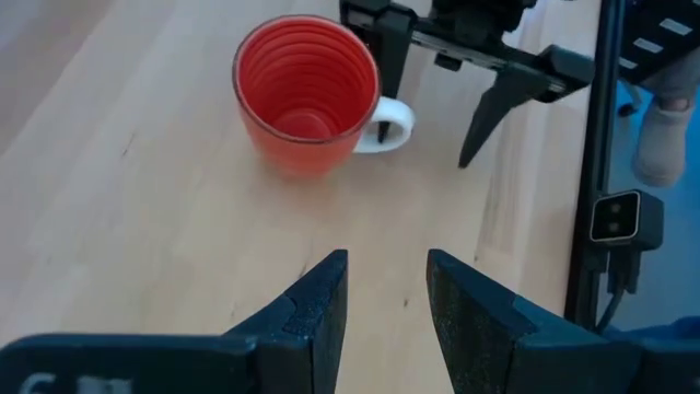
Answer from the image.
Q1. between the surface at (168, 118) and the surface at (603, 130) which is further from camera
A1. The surface at (603, 130).

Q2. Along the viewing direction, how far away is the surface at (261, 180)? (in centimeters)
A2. The camera is 29.6 cm from the surface at (261, 180).

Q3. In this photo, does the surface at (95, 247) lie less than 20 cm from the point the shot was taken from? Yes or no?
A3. no

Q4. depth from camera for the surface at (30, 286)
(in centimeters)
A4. Roughly 24.3 cm.

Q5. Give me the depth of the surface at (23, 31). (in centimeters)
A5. Somewhere near 29.0 cm.

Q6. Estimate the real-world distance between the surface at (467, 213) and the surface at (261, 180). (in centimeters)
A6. Close to 18.6 cm.

